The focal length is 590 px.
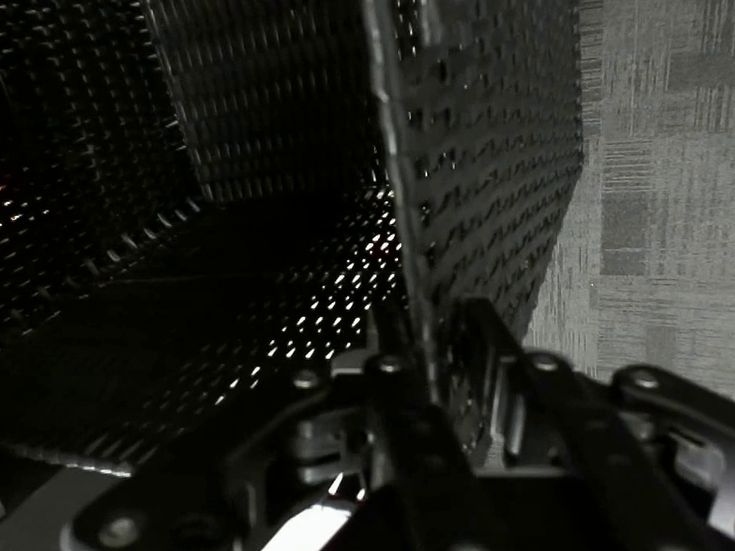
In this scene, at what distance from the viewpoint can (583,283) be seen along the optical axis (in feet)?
4.682

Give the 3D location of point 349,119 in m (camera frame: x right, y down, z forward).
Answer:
(-0.013, -0.110, 0.419)

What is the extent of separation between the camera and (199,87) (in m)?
0.449

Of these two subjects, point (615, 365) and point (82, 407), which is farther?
point (615, 365)

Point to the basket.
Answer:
(492, 151)

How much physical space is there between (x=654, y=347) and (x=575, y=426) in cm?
148.1

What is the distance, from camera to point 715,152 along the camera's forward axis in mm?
1207

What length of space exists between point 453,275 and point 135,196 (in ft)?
1.071

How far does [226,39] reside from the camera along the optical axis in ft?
1.396

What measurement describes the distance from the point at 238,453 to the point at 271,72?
376 millimetres

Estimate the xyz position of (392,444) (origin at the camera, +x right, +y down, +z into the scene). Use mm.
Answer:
(4, 27, 94)

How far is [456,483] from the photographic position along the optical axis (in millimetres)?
85

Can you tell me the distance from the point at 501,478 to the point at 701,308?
144.3 centimetres

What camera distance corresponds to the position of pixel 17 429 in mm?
242

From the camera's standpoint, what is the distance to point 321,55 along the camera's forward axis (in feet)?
1.333

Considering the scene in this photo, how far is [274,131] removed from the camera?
1.460ft

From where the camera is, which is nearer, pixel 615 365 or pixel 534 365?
pixel 534 365

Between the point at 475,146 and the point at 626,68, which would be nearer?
the point at 475,146
